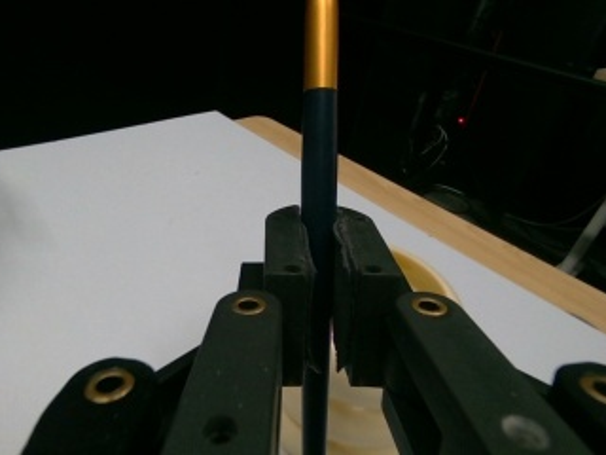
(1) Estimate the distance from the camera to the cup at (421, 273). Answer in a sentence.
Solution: Its depth is about 23.2cm.
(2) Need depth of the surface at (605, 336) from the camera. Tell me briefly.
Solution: Maybe 34.6cm.
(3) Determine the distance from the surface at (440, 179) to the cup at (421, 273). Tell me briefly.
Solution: Estimated: 190.9cm.
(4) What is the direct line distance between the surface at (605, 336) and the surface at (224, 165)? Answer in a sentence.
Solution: It comes to 41.2cm.
